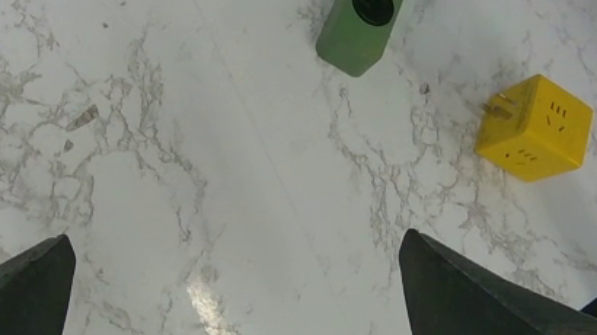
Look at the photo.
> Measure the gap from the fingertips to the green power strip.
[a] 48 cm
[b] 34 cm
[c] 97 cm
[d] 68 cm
b
